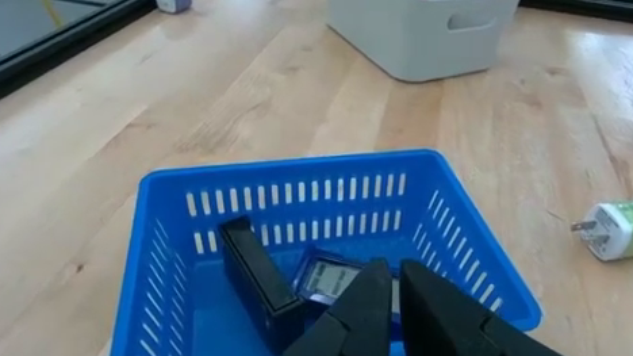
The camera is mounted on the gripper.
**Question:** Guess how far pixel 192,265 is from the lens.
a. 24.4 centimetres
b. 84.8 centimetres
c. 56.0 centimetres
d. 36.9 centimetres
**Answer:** a

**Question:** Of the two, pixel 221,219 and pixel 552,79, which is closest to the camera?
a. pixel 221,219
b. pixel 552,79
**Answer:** a

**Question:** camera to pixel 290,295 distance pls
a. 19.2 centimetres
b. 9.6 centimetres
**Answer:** a

